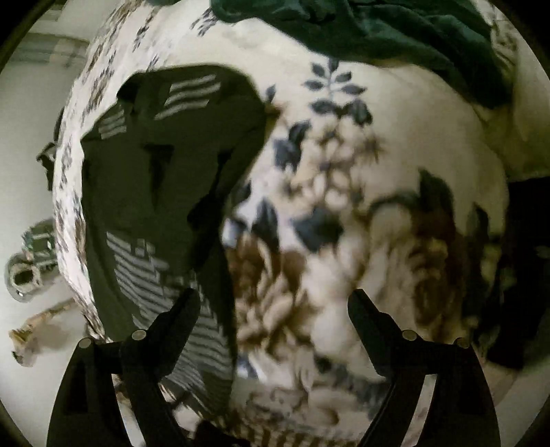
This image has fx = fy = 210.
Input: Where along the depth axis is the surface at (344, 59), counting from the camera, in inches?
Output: 6.1 inches.
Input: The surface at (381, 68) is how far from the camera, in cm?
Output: 14.2 centimeters.
